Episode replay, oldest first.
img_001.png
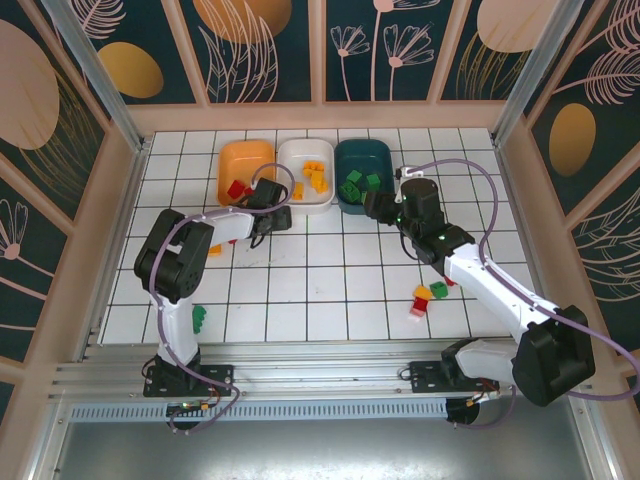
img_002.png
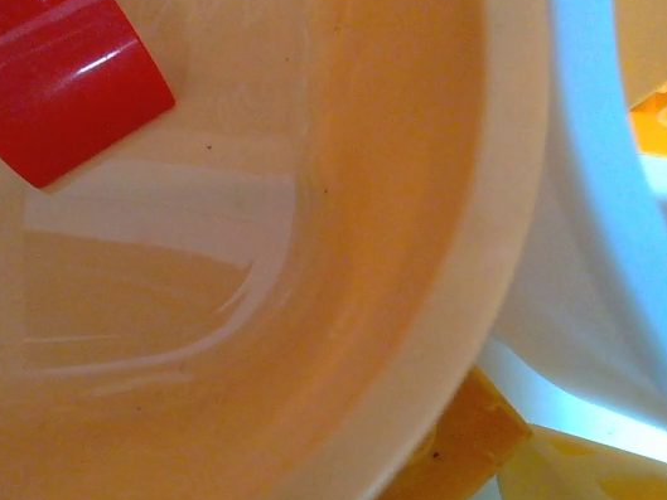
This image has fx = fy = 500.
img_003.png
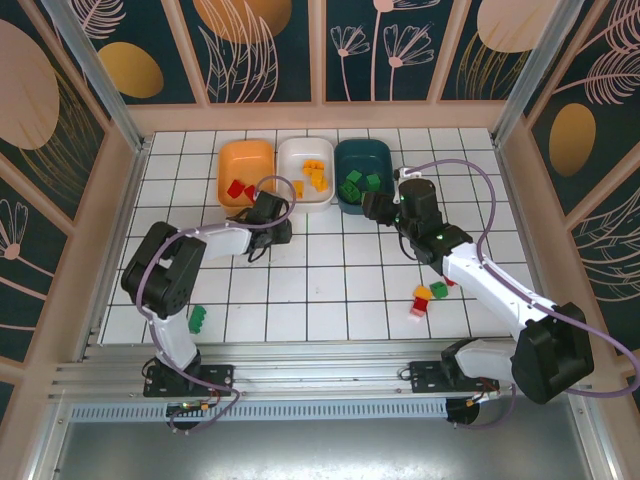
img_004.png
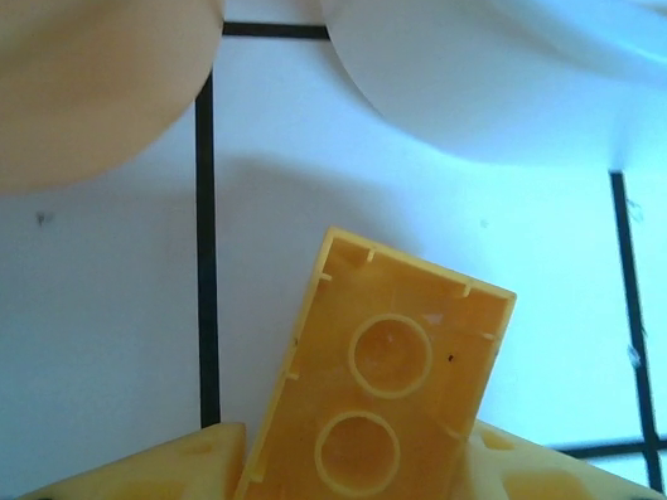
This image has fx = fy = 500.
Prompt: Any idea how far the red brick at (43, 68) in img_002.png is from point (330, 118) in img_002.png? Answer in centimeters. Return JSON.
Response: {"estimate_cm": 5.0}

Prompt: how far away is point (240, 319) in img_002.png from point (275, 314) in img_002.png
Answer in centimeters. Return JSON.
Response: {"estimate_cm": 0.7}

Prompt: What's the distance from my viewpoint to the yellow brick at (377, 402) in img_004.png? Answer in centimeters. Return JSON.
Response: {"estimate_cm": 8.2}

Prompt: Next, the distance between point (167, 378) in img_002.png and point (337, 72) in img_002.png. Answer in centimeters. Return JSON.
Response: {"estimate_cm": 6.7}

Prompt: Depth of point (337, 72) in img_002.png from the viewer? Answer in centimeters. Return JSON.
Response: {"estimate_cm": 9.8}

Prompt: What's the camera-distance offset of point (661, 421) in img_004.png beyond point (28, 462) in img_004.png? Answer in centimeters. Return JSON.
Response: {"estimate_cm": 2.2}

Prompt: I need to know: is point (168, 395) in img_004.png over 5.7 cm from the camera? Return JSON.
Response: {"estimate": true}

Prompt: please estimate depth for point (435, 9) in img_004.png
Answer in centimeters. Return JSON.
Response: {"estimate_cm": 6.7}

